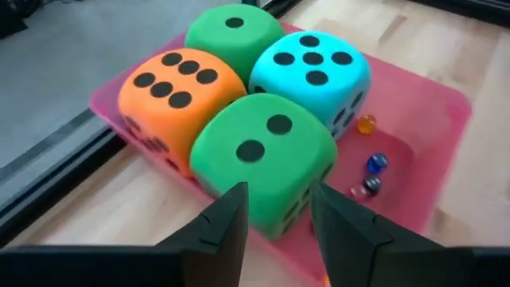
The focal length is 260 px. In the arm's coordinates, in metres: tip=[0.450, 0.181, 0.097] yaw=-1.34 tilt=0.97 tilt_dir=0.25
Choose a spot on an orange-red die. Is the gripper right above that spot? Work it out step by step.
Orange-red die: at (183, 84)
Spot straight below the gripper: (276, 232)
Gap right in the image ≈ -0.066 m
Gap up in the image ≈ 0.100 m
Image right, in the arm's axes = (cos(yaw), sin(yaw)) = (cos(-1.34), sin(-1.34)) = (0.229, -0.973)
Image up, in the arm's axes = (-sin(yaw), cos(yaw)) = (0.973, 0.229)
Move = gap right * image right + gap up * image up = -0.066 * (0.229, -0.973) + 0.100 * (0.973, 0.229) = (0.082, 0.087) m
Target = tip + move = (0.450, 0.181) + (0.082, 0.087) = (0.532, 0.268) m
Distance to move = sqrt(0.082^2 + 0.087^2) = 0.120 m
Lined up (within 0.02 m)? 0.120 >= 0.02, so no
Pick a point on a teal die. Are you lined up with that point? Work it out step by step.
Teal die: at (312, 68)
Spot straight below the gripper: (276, 232)
Gap right in the image ≈ 0.031 m
Gap up in the image ≈ 0.116 m
Image right, in the arm's axes = (cos(yaw), sin(yaw)) = (cos(-1.34), sin(-1.34)) = (0.229, -0.973)
Image up, in the arm's axes = (-sin(yaw), cos(yaw)) = (0.973, 0.229)
Move = gap right * image right + gap up * image up = 0.031 * (0.229, -0.973) + 0.116 * (0.973, 0.229) = (0.120, -0.004) m
Target = tip + move = (0.450, 0.181) + (0.120, -0.004) = (0.570, 0.177) m
Distance to move = sqrt(0.120^2 + (-0.004)^2) = 0.120 m
Lined up (within 0.02 m)? 0.120 >= 0.02, so no
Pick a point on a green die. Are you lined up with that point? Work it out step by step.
Green die: at (234, 31)
Spot straight below the gripper: (276, 232)
Gap right in the image ≈ -0.031 m
Gap up in the image ≈ 0.168 m
Image right, in the arm's axes = (cos(yaw), sin(yaw)) = (cos(-1.34), sin(-1.34)) = (0.229, -0.973)
Image up, in the arm's axes = (-sin(yaw), cos(yaw)) = (0.973, 0.229)
Move = gap right * image right + gap up * image up = -0.031 * (0.229, -0.973) + 0.168 * (0.973, 0.229) = (0.156, 0.069) m
Target = tip + move = (0.450, 0.181) + (0.156, 0.069) = (0.606, 0.250) m
Distance to move = sqrt(0.156^2 + 0.069^2) = 0.171 m
Lined up (within 0.02 m)? 0.171 >= 0.02, so no
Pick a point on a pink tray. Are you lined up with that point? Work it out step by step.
Pink tray: at (420, 110)
Spot straight below the gripper: (276, 232)
Gap right in the image ≈ 0.131 m
Gap up in the image ≈ 0.108 m
Image right, in the arm's axes = (cos(yaw), sin(yaw)) = (cos(-1.34), sin(-1.34)) = (0.229, -0.973)
Image up, in the arm's axes = (-sin(yaw), cos(yaw)) = (0.973, 0.229)
Move = gap right * image right + gap up * image up = 0.131 * (0.229, -0.973) + 0.108 * (0.973, 0.229) = (0.135, -0.103) m
Target = tip + move = (0.450, 0.181) + (0.135, -0.103) = (0.585, 0.078) m
Distance to move = sqrt(0.135^2 + (-0.103)^2) = 0.170 m
Lined up (within 0.02 m)? 0.170 >= 0.02, so no
